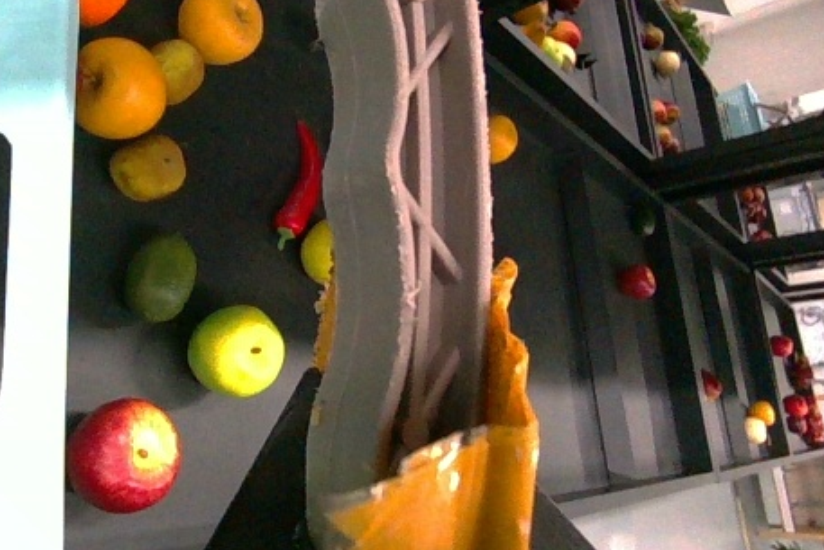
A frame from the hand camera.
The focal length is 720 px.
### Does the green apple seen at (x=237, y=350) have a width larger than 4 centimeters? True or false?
True

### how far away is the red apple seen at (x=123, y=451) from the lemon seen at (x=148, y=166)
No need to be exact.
23 centimeters

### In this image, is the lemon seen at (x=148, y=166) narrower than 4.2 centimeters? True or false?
False

